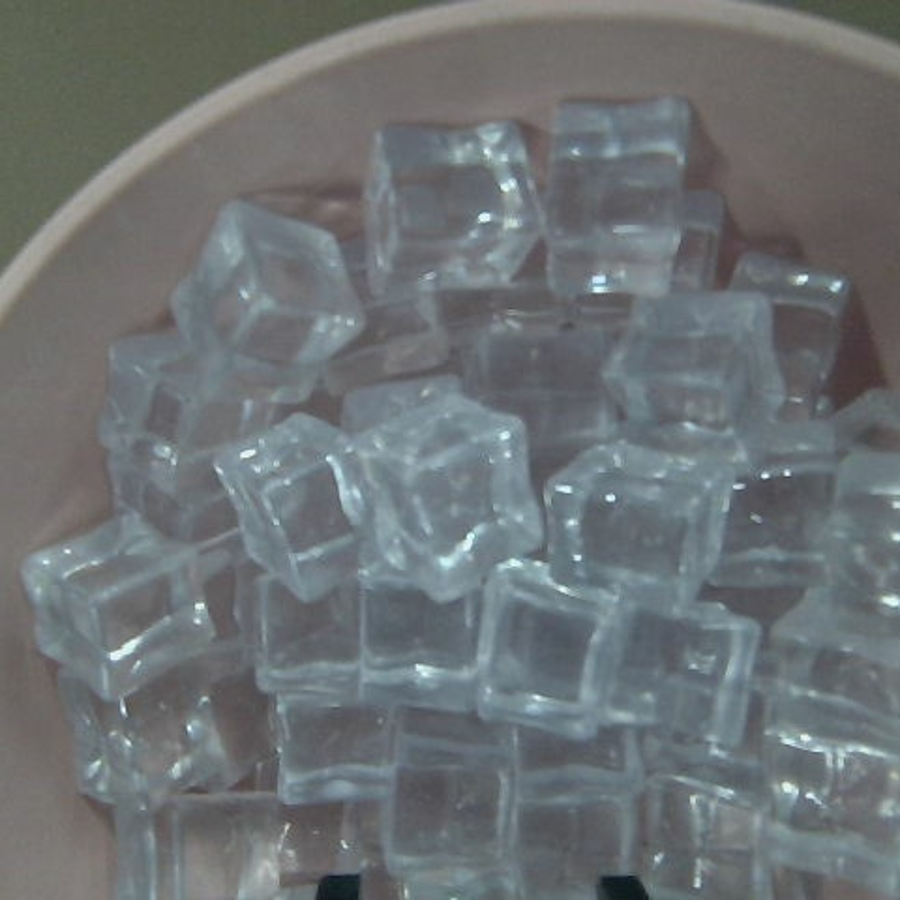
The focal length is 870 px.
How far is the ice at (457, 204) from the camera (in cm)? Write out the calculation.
Actual span ≈ 2.6 cm
Endpoints: (366, 210), (536, 199)
Span in the image = √((536 − 366)² + (210 − 199)²) = 170 px
Depth = focal length × actual span ÷ span in the image = 870 × 2.6 ÷ 170 = 13.3 cm
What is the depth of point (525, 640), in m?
0.142
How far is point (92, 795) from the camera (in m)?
0.158
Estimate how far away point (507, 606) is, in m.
0.141
